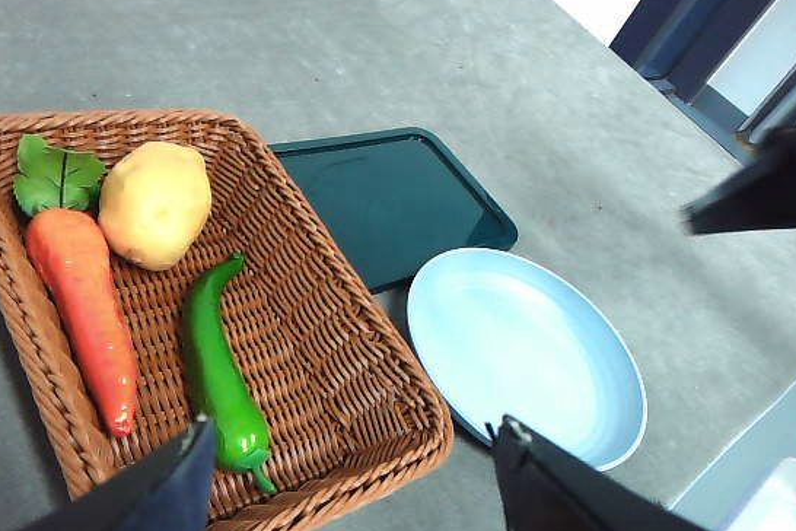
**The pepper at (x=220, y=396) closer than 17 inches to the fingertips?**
Yes.

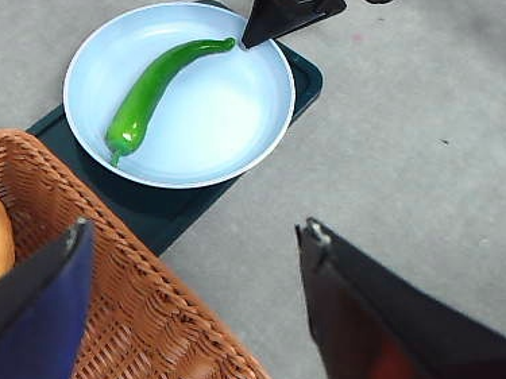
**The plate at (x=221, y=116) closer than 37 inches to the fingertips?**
Yes.

